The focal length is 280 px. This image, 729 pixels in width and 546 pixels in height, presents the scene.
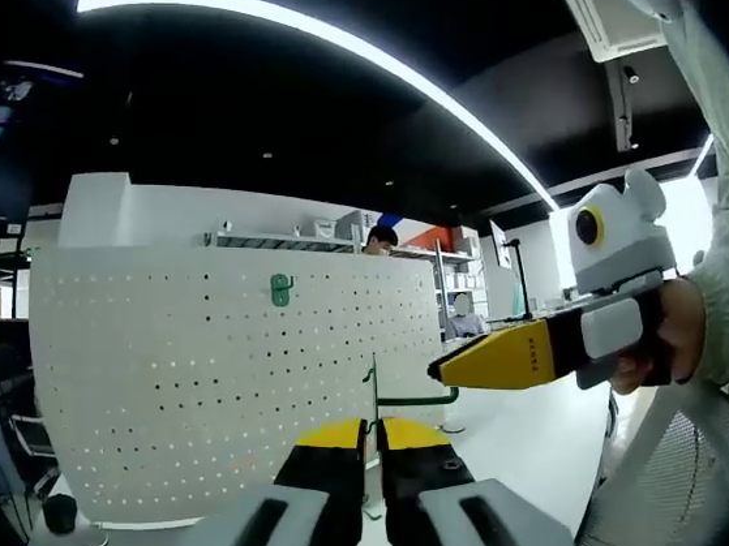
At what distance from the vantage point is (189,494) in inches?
8.29

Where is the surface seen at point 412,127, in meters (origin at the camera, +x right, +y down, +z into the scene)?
(0.507, -1.569, 2.634)

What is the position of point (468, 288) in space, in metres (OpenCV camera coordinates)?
(1.742, 0.248, 4.388)

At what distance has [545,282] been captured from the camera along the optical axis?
178.78 inches

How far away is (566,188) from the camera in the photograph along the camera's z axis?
3.880 metres

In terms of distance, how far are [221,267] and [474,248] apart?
196.05 inches

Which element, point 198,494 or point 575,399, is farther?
point 575,399

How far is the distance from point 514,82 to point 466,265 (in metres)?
3.226

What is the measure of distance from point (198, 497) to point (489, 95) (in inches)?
126.81

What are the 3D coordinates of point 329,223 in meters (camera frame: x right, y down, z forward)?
(-0.390, -0.550, 3.018)

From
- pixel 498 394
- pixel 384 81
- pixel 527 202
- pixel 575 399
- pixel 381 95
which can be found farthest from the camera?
pixel 527 202

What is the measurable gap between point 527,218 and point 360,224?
3786 mm

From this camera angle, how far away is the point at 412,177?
359.3cm

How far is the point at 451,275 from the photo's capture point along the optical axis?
4.141 metres

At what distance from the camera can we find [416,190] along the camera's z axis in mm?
3904

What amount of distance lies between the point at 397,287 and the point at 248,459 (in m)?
0.382

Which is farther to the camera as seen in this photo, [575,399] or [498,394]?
[498,394]

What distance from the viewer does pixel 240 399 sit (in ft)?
0.973

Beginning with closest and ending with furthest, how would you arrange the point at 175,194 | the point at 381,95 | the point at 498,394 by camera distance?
the point at 498,394 < the point at 381,95 < the point at 175,194

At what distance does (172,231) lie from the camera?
7.524 feet

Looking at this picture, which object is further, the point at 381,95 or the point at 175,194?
the point at 175,194

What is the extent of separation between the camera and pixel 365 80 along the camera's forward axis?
6.455 feet

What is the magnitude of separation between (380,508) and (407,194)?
4.057m
